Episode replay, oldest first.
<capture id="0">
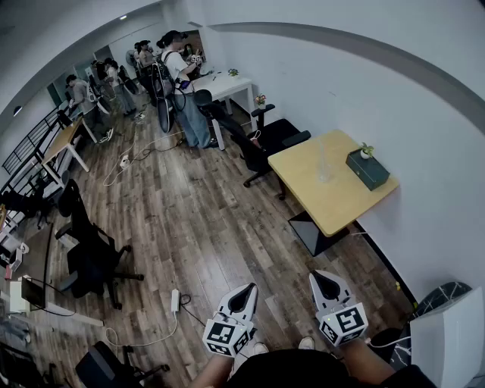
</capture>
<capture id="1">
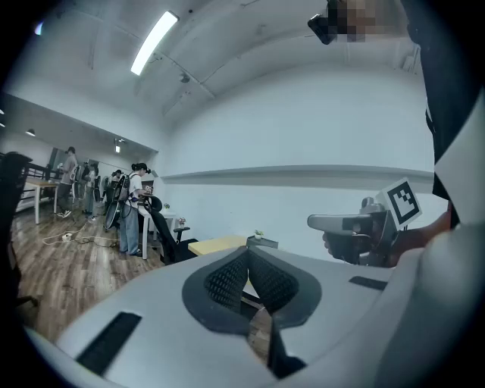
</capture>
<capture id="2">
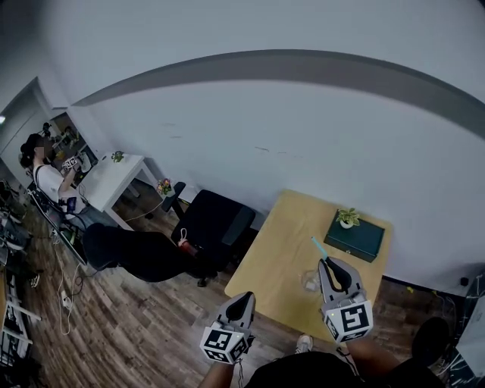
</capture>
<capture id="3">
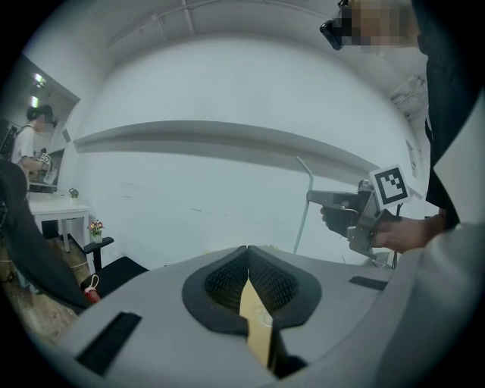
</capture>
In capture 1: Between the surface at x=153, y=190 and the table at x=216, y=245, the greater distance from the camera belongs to the surface at x=153, y=190.
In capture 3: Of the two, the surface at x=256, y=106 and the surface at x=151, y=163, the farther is the surface at x=151, y=163.
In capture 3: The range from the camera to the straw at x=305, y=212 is 70.6 cm.
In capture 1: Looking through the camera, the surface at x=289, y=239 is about 100.2 cm away.
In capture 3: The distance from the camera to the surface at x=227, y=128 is 62.1 cm.
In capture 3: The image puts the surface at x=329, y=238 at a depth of 70.4 cm.
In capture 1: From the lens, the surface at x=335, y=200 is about 86.4 cm away.
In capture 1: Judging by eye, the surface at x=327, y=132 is 84.0 cm from the camera.
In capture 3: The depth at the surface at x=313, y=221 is 70.6 cm.
